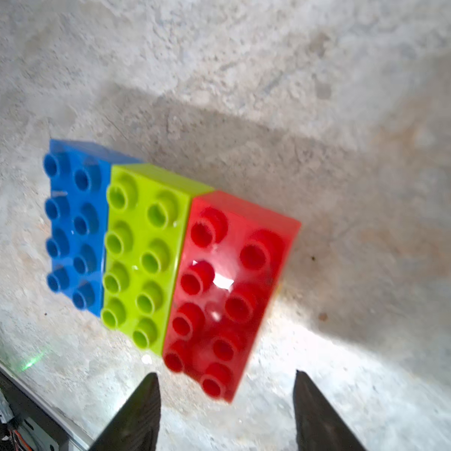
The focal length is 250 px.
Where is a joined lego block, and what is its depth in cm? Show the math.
Position in the image: (240, 237)
Edge pixels: (177, 278), (264, 312)
Span in pixels = √((264 - 177)² + (312 - 278)²) = 93 px
Actual span ≈ 2.9 cm
Distance from the camera = focal length · actual span / span in pixels = 250 · 2.9 / 93 = 7.8 cm
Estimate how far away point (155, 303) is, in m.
0.088
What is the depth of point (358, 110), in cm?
8.7
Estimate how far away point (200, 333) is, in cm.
8.9
